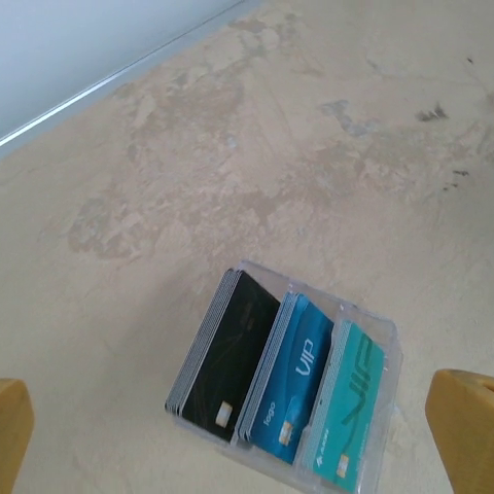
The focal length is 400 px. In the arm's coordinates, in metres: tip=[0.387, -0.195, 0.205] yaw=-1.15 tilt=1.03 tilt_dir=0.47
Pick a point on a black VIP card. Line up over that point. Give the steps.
Black VIP card: pixel (217, 395)
Where the gripper would land: (243, 451)
Offset right in the picture ≈ -0.013 m
Offset up in the picture ≈ 0.027 m
Picture right, in the arm's axes = (cos(yaw), sin(yaw)) = (cos(-1.15), sin(-1.15)) = (0.408, -0.913)
Picture up, in the arm's axes = (-sin(yaw), cos(yaw)) = (0.913, 0.408)
Move = offset right × picture right + offset up × picture up = -0.013 × (0.408, -0.913) + 0.027 × (0.913, 0.408) = (0.019, 0.023) m
Goal = tip + move = (0.387, -0.195) + (0.019, 0.023) = (0.406, -0.172) m
Distance to move = √(0.019² + 0.023²) = 0.030 m
Lined up already (within 0.02 m)? 0.030 ≥ 0.02, so no
